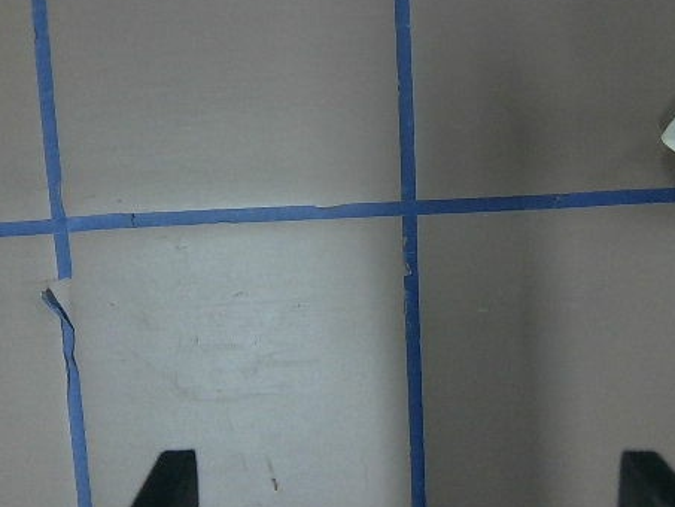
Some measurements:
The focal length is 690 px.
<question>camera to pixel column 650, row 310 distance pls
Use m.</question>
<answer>0.477</answer>
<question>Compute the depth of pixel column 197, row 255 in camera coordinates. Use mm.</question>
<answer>479</answer>
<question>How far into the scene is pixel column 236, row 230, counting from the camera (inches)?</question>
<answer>18.7</answer>
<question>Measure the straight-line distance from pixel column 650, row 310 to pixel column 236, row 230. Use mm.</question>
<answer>291</answer>
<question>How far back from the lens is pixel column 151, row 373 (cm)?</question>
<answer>49.4</answer>
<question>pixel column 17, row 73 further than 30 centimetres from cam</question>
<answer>Yes</answer>
